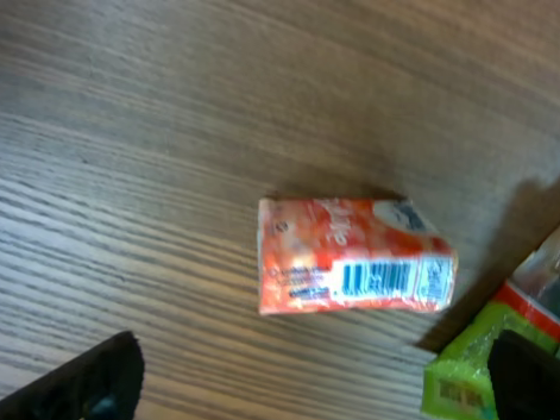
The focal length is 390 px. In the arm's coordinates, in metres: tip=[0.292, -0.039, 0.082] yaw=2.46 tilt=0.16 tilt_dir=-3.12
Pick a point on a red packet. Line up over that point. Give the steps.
Red packet: pixel (356, 255)
Where the gripper would land: (301, 275)
Gap right in the image ≈ 0.019 m
Gap up in the image ≈ 0.007 m
Image right, in the arm's axes = (cos(yaw), sin(yaw)) = (cos(2.46), sin(2.46)) = (-0.777, 0.630)
Image up, in the arm's axes = (-sin(yaw), cos(yaw)) = (-0.630, -0.777)
Move = gap right × image right + gap up × image up = 0.019 × (-0.777, 0.630) + 0.007 × (-0.630, -0.777) = (-0.019, 0.007) m
Target = tip + move = (0.292, -0.039) + (-0.019, 0.007) = (0.273, -0.032) m
Distance to move = √((-0.019)² + 0.007²) = 0.02025 m
Already lined up (within 0.02 m)? 0.02025 ≥ 0.02, so no
